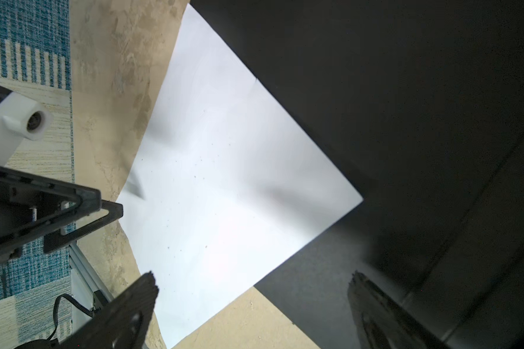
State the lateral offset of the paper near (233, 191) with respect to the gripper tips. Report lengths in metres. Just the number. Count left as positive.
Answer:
0.014
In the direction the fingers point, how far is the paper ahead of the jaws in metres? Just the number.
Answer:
0.079
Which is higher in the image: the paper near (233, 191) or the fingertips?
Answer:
the paper near (233, 191)
